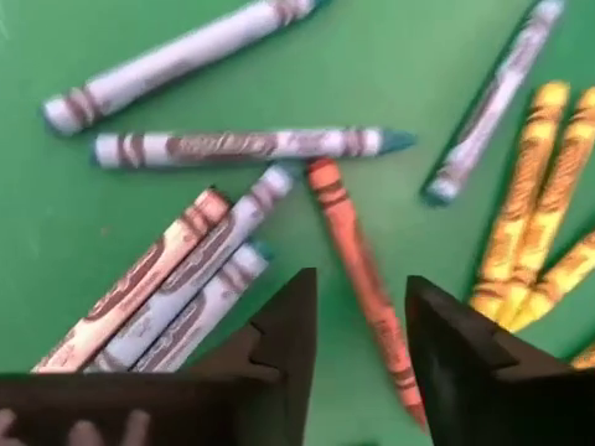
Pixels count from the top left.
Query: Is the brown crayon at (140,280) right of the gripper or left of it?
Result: Left.
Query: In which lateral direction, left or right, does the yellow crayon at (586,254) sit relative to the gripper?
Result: Right.
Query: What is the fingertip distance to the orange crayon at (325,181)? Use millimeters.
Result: 33 millimeters.
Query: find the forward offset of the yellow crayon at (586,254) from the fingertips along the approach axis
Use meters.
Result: 0.031 meters.
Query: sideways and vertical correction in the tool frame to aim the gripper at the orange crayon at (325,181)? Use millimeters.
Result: Left 8 millimeters, up 26 millimeters.
